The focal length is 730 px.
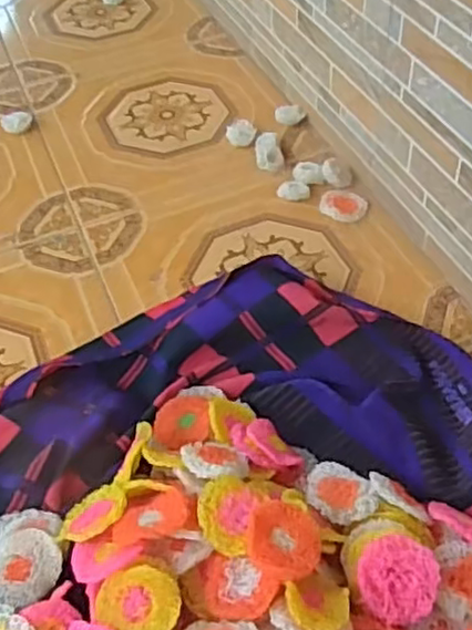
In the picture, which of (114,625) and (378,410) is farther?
(378,410)

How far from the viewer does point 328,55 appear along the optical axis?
96.3 centimetres

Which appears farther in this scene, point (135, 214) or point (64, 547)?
point (135, 214)

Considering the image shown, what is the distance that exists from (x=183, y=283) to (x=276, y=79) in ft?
1.429

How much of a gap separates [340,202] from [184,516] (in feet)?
1.662

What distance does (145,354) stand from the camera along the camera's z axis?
81.2 centimetres

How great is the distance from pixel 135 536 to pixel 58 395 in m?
0.218

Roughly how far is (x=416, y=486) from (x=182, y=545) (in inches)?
9.12

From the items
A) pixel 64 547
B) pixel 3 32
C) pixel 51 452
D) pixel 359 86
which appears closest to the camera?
pixel 64 547

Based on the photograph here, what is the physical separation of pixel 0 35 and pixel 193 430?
93.0 centimetres

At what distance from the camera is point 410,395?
79.2 centimetres

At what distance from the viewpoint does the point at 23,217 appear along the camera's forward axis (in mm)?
1000

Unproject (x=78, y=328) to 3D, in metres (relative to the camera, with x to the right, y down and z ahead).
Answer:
(-0.187, 0.014, 0.879)

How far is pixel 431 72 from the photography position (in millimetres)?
765

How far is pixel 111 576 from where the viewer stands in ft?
1.957

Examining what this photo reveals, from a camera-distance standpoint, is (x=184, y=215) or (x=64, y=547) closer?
(x=64, y=547)

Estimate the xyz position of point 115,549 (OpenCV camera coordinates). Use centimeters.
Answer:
(-9.6, 18.7, 61.3)

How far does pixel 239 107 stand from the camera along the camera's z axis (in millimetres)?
1130

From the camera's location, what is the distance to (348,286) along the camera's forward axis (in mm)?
887

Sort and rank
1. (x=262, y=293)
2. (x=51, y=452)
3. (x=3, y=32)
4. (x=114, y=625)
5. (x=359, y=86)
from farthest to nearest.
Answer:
(x=3, y=32)
(x=359, y=86)
(x=262, y=293)
(x=51, y=452)
(x=114, y=625)

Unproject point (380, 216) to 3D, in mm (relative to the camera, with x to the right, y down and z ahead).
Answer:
(190, -130, 943)

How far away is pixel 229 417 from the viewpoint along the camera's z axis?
2.420 ft

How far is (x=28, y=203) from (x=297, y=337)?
44.1 cm
